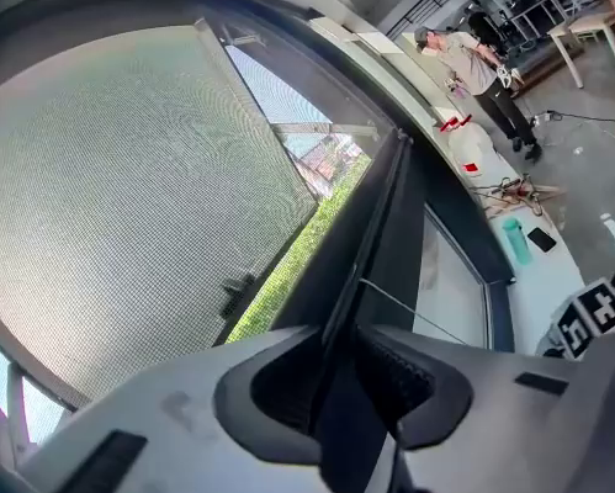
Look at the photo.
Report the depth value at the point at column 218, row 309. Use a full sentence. From the lens, the point at column 218, row 309 is about 41.3 cm away.
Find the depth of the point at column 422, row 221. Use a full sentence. The estimated depth of the point at column 422, row 221 from the camera is 23.1 cm.
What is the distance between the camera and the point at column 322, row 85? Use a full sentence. Looking through the camera, the point at column 322, row 85 is about 37.0 cm away.
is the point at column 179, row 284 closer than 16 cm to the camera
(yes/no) No
